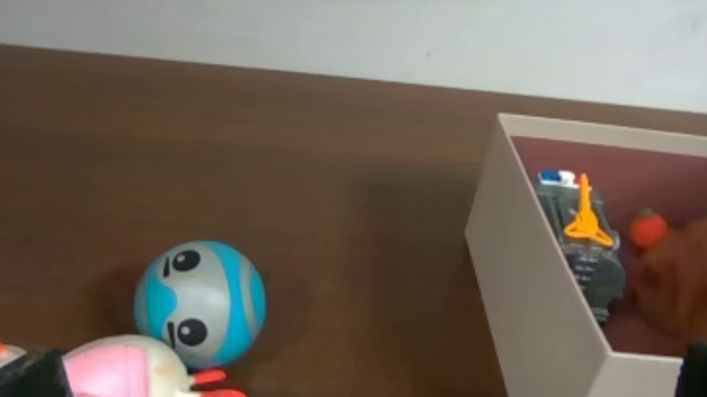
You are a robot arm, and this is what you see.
Question: Sweeping your gaze down the frame from its upper edge, which would you notice first, the pink-white duck toy at pixel 131,380 or the blue toy at pixel 199,306?
Answer: The blue toy

Question: To push the blue toy at pixel 199,306 off the farther of the photo's left and right edges, which side of it do I poke, right or left?
Answer: Left

